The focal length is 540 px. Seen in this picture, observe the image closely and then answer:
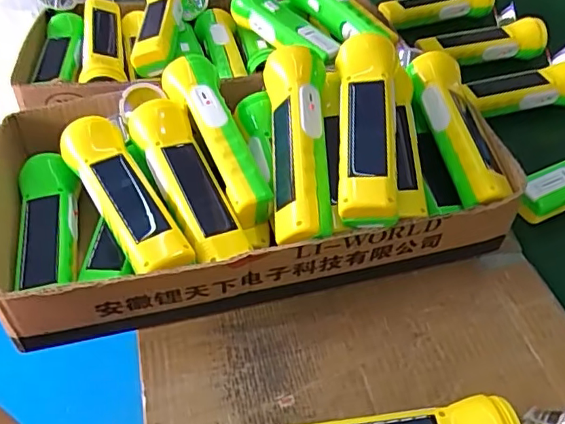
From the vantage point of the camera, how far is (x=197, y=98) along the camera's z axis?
46.2 cm

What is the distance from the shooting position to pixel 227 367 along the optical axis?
1.316ft

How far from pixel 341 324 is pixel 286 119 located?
6.67 inches

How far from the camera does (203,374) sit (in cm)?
39.7

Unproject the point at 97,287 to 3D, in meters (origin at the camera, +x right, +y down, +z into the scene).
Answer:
(-0.125, 0.051, 0.361)

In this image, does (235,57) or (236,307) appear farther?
(235,57)

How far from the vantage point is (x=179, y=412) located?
14.78 inches

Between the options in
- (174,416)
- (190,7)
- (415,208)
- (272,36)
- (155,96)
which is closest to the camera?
(174,416)

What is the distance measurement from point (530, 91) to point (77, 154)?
0.493 m

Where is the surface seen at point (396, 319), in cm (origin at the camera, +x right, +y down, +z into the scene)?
(9.1, 8.6, 43.4)

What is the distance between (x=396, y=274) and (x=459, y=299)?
5.4cm

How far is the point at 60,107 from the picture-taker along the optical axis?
1.626 ft

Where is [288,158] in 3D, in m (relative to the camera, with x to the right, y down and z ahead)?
(0.005, -0.042, 0.425)

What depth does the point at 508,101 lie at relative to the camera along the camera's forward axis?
0.621 m

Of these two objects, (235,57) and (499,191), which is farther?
(235,57)

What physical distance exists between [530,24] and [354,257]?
0.468 meters

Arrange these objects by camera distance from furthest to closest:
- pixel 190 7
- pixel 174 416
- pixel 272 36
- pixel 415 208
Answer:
pixel 190 7 → pixel 272 36 → pixel 415 208 → pixel 174 416

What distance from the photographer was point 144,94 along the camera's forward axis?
47.3 cm

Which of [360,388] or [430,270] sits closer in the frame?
[360,388]

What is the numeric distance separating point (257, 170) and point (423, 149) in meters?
0.192

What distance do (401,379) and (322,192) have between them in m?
0.149

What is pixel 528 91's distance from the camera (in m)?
0.619

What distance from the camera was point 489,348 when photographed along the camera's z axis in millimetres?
419
